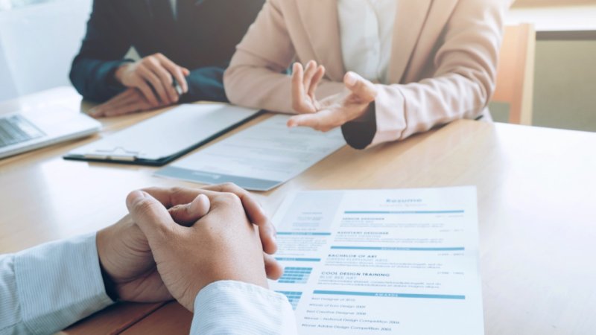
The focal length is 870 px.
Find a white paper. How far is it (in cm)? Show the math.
Position in the image: (258, 156)
Edge pixels: (157, 174), (343, 140)
Span in pixels = √((343 - 157)² + (174 - 140)²) = 189 px
Physical span ≈ 26.4 cm
Distance = focal length · physical span / span in pixels = 870 · 26.4 / 189 = 121.5 cm
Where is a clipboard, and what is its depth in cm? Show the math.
Position in the image: (165, 135)
Edge pixels: (64, 158), (259, 111)
Span in pixels = √((259 - 64)² + (158 - 111)²) = 201 px
Physical span ≈ 31.3 cm
Distance = focal length · physical span / span in pixels = 870 · 31.3 / 201 = 135.5 cm
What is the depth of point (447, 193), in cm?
102.9
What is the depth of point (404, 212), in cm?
99.6
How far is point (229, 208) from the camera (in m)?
0.916
